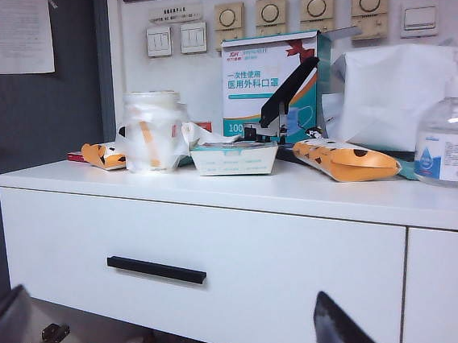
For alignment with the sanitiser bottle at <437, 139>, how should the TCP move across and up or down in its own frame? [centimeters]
It's 27.8 centimeters to the right and 13.2 centimeters down in the gripper's frame.

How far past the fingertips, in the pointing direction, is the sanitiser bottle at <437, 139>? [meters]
Approximately 0.325 meters.

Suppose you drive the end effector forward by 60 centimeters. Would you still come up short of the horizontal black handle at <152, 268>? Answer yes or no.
No.

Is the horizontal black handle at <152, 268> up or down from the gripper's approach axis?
Move the gripper down.

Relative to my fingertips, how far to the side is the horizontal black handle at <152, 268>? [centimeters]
Just about 6.7 centimeters to the left.

